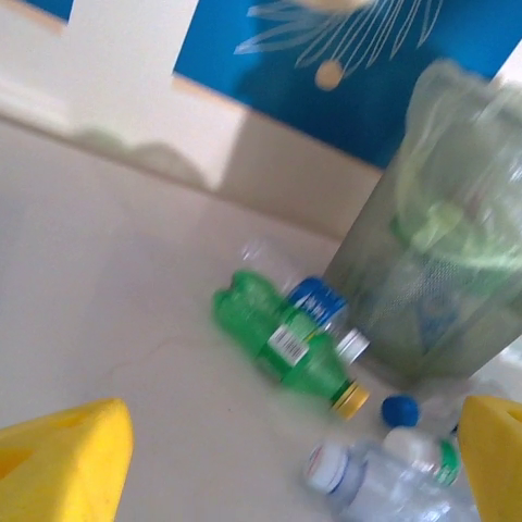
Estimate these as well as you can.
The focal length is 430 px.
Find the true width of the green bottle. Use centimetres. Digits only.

5.6

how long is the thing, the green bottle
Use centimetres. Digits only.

15.2

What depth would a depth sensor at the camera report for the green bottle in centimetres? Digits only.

35.7

